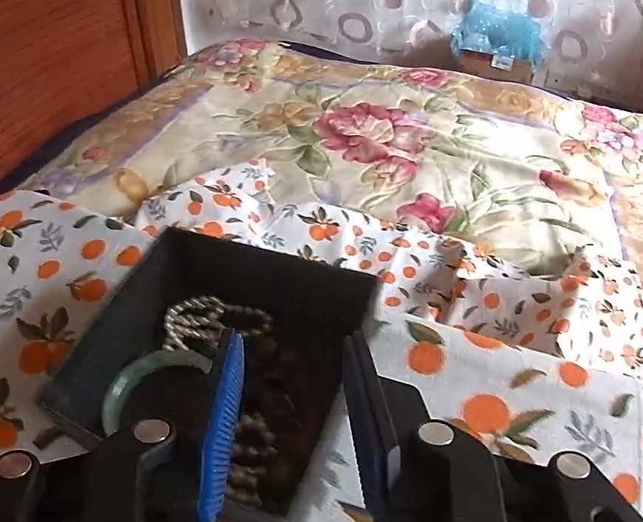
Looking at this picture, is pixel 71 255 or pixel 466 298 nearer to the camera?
pixel 71 255

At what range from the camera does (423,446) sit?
0.077 meters

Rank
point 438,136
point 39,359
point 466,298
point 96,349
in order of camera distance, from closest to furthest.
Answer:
point 96,349, point 39,359, point 466,298, point 438,136

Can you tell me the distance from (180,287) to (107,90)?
3.501 feet

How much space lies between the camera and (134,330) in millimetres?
237

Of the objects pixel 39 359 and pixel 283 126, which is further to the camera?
pixel 283 126

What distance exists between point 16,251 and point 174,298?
0.175 m

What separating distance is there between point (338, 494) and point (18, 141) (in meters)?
1.031

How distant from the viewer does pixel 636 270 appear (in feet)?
2.200

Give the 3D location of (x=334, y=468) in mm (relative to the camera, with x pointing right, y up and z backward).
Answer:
(8, -103, -212)

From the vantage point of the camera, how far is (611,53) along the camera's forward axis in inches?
56.98

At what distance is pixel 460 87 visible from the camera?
112.9cm

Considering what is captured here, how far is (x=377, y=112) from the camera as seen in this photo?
3.489 ft

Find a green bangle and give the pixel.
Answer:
[140,375]

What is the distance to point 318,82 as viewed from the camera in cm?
118.6

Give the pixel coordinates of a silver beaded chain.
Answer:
(207,315)

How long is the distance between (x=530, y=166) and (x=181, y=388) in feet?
2.904

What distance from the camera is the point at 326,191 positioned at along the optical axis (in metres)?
0.825

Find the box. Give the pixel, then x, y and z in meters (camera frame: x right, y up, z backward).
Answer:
[266, 275], at (-0.029, -0.008, -0.247)

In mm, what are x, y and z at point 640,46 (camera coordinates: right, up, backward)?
(1316, 834, -1369)
